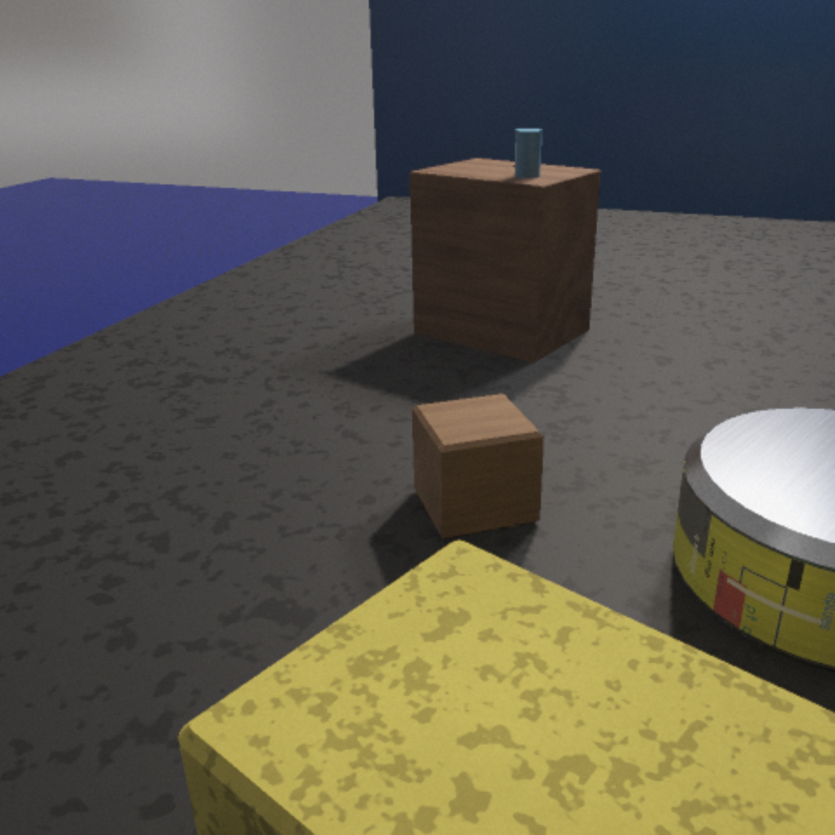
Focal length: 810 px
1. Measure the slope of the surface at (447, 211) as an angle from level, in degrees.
90
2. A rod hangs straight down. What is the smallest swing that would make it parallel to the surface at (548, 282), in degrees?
0
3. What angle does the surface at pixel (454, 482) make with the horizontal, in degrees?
90
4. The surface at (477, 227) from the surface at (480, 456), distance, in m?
0.164
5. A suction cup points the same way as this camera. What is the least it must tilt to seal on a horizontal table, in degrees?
65
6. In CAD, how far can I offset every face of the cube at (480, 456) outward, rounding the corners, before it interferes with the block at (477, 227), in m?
0.108
